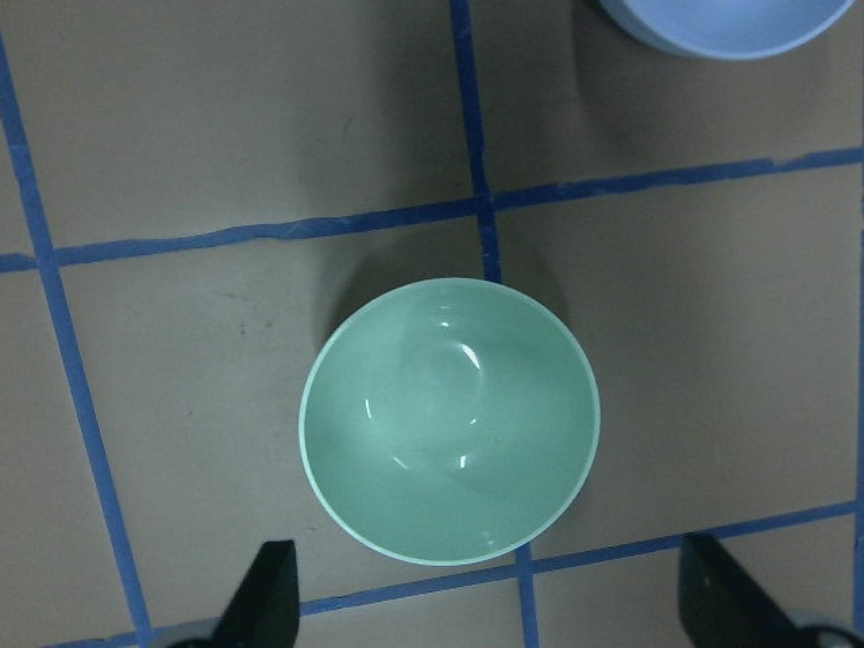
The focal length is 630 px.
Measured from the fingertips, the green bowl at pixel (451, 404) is 21 centimeters away.
